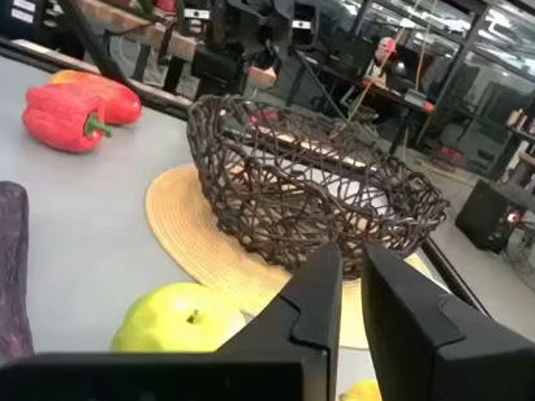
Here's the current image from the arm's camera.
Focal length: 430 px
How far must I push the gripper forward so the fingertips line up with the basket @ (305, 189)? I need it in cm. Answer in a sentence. Measured along the approach axis, the fingertips are short of the basket by 24.8 cm.
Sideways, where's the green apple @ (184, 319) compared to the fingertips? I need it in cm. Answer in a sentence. Centering the tool tip on the green apple @ (184, 319) calls for a sideways translation of 8.6 cm left.
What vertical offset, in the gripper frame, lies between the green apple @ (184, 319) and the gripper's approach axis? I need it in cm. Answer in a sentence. On the wrist cam picture, the green apple @ (184, 319) is away from where the fingers aim, vertically, by 9.5 cm down.
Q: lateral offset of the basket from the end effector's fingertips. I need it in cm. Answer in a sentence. The lateral move that lines the hand up with the basket is 2.3 cm left.
